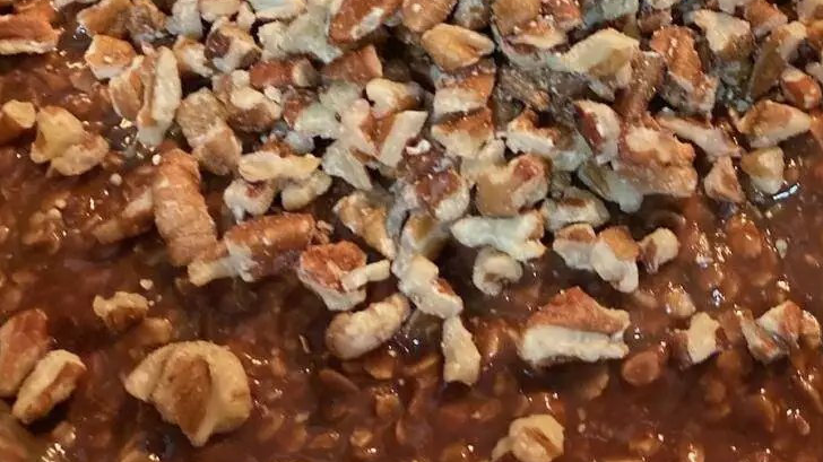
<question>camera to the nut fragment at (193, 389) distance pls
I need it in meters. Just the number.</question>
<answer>0.210</answer>
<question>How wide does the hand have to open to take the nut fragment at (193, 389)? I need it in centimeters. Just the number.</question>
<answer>1.6</answer>
